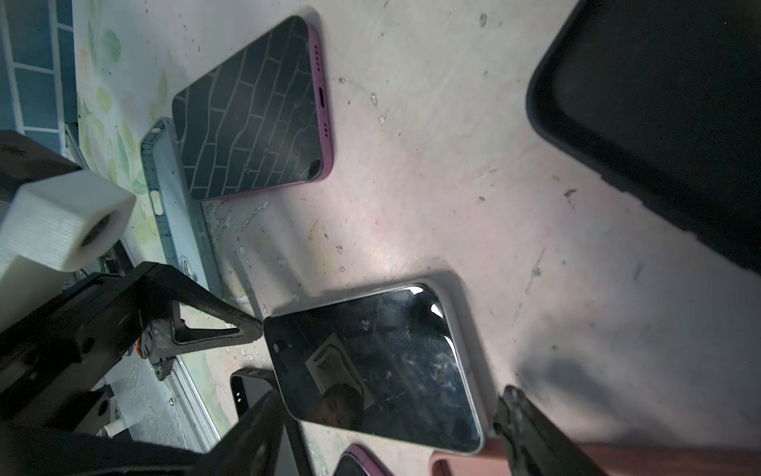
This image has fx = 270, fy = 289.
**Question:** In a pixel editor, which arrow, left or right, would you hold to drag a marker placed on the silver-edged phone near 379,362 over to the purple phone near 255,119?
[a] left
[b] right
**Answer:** [a] left

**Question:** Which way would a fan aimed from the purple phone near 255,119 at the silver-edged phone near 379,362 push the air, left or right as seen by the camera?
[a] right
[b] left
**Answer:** [a] right

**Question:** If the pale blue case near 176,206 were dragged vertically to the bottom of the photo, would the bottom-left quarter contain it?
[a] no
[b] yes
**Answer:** [b] yes

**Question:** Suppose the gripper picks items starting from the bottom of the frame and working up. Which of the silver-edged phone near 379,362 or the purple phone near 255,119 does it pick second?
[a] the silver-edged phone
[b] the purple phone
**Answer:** [b] the purple phone

